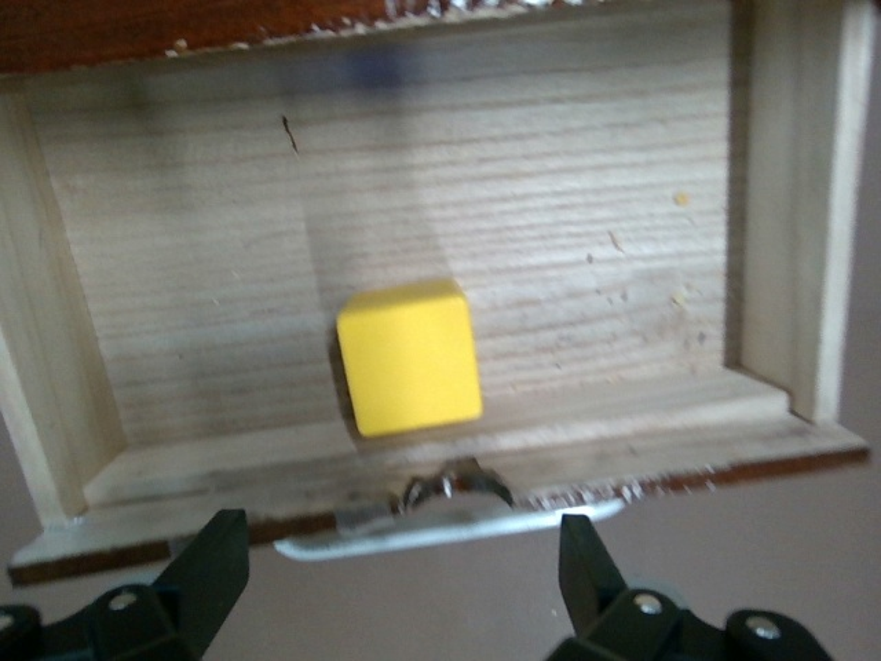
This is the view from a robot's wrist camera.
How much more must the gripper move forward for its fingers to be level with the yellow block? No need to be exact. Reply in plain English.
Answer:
The yellow block: 6 centimetres.
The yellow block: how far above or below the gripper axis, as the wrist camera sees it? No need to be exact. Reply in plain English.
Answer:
About 5 centimetres up.
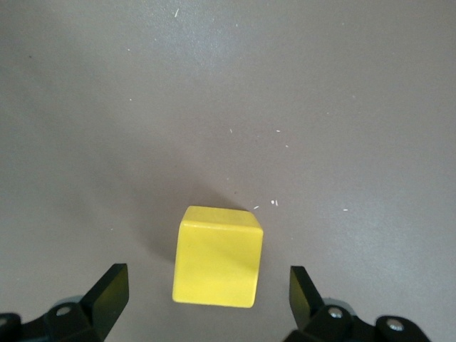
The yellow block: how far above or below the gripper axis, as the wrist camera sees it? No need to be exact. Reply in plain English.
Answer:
About 2 centimetres up.
